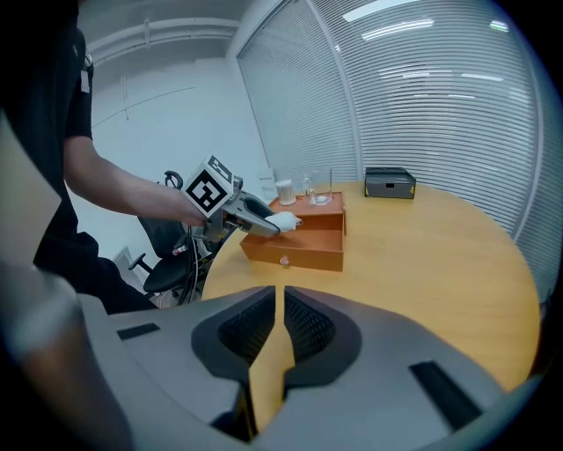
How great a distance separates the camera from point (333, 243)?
12.38 inches

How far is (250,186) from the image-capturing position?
69.24 inches

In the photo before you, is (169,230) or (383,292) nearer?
(383,292)

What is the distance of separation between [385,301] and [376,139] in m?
0.892

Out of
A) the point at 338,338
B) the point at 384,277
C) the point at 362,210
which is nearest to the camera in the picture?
the point at 338,338

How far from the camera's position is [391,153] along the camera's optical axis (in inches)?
24.26

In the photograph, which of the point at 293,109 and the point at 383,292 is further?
the point at 293,109

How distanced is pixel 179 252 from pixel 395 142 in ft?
6.266

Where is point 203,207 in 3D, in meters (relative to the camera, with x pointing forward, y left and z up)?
(0.200, 0.131, 0.025)

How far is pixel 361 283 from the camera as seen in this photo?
213 mm

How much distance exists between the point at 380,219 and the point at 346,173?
69.1 centimetres

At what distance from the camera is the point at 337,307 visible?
7.0 cm

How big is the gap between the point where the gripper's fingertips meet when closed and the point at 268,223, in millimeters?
170

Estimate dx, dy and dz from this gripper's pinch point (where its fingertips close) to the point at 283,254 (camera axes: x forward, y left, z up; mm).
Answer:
(175, -8, -15)

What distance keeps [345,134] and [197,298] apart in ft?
6.060

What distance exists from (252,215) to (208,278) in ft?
0.727

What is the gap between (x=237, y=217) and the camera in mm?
228

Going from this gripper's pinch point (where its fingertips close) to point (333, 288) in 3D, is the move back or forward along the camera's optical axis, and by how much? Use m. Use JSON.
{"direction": "forward", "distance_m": 0.114}

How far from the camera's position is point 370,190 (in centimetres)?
48.2

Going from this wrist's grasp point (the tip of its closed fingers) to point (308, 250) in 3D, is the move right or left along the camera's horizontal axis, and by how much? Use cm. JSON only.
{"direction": "right", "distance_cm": 5.5}

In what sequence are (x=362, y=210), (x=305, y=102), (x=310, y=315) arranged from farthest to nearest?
(x=305, y=102) > (x=362, y=210) > (x=310, y=315)

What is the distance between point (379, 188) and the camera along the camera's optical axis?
45.7 centimetres

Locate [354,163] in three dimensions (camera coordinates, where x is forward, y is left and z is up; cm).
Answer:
(82.9, -50.4, 41.5)

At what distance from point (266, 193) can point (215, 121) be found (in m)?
1.139

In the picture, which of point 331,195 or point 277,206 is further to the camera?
point 277,206

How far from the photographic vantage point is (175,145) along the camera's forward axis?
3.640 feet

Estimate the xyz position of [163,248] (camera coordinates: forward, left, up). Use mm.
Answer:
(1073, 1219, -268)
